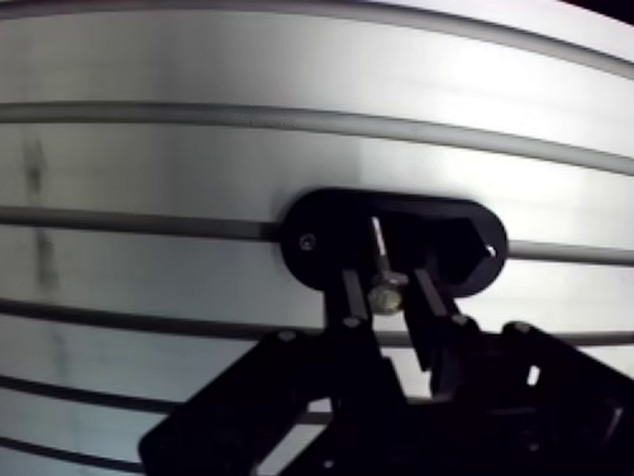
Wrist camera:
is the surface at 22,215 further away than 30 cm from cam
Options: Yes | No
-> No
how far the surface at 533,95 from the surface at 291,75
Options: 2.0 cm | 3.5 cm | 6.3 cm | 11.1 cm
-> 11.1 cm
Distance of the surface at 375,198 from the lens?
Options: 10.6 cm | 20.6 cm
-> 20.6 cm
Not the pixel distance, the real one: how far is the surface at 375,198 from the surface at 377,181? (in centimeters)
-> 0.9 cm.
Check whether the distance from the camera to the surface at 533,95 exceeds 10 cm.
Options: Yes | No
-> Yes
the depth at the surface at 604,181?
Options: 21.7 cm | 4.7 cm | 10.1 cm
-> 21.7 cm
